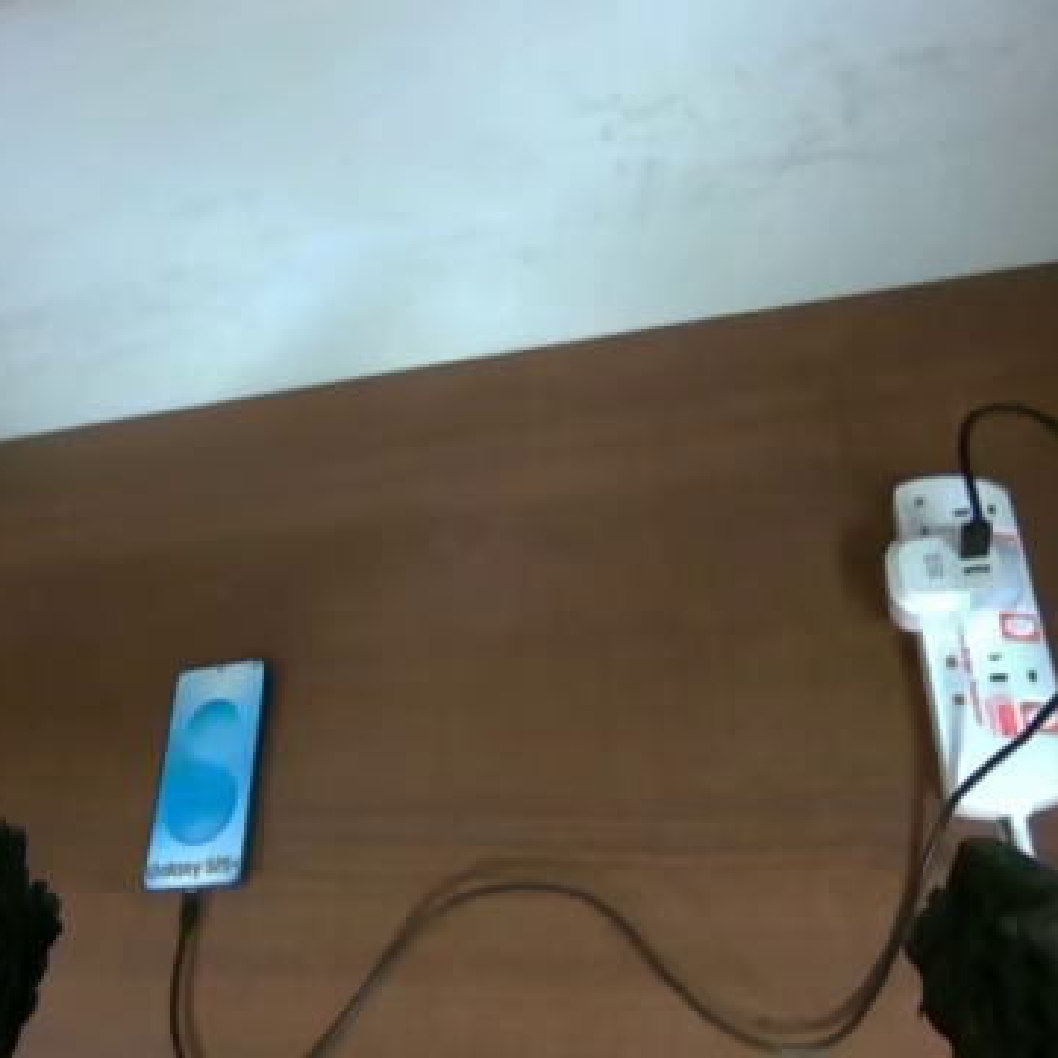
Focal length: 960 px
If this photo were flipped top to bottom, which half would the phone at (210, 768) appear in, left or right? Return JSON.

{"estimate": "left"}

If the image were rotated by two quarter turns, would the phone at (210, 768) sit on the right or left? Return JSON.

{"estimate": "right"}

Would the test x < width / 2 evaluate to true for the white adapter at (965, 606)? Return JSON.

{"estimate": "no"}

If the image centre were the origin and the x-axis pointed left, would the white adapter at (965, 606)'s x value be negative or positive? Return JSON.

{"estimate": "negative"}

